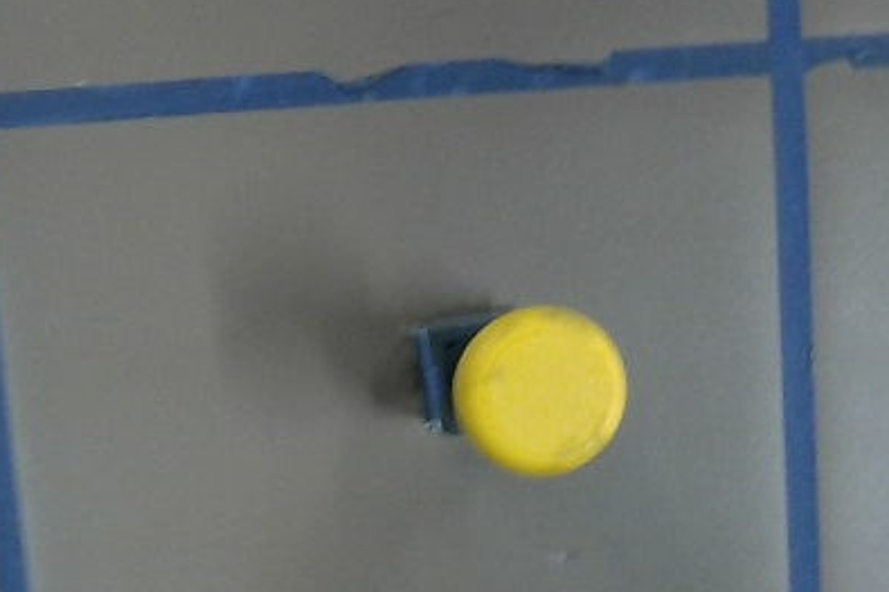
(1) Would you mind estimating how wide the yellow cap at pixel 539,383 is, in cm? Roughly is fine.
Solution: approximately 4 cm
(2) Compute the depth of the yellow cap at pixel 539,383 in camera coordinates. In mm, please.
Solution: approximately 233 mm
